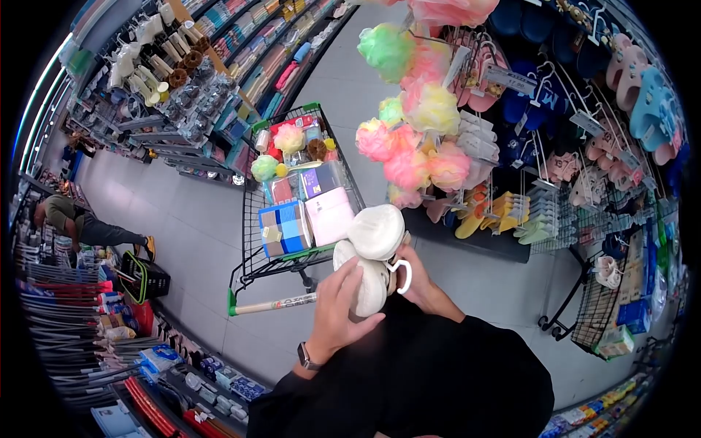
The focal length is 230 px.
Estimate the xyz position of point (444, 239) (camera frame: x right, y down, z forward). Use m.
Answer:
(0.609, 0.163, 1.441)

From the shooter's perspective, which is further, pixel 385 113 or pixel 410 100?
pixel 385 113

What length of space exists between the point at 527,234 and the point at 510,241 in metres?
0.160

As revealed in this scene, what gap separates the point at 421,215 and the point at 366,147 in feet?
3.184

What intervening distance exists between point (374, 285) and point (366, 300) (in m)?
0.025

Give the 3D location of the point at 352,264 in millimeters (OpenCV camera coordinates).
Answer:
(-4, 74, 331)

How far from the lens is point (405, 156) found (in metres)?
0.576

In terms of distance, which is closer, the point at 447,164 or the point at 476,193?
the point at 447,164

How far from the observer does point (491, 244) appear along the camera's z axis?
4.405 ft

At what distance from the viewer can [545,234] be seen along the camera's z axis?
110.2cm

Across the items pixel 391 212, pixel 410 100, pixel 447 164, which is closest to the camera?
pixel 391 212

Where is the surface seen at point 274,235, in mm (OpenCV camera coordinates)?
(-312, 77, 831)

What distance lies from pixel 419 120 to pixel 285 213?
2.082 feet

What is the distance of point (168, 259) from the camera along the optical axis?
73.13 inches

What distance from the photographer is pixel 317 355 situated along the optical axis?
12.79 inches

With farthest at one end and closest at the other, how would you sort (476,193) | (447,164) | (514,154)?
(476,193), (514,154), (447,164)

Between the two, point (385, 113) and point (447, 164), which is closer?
point (447, 164)

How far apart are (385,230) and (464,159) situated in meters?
0.389

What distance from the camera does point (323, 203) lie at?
35.33 inches

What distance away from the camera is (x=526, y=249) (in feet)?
4.531

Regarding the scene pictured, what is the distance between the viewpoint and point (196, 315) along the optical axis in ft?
5.504

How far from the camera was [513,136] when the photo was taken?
0.701 meters

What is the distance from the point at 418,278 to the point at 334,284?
0.445 ft
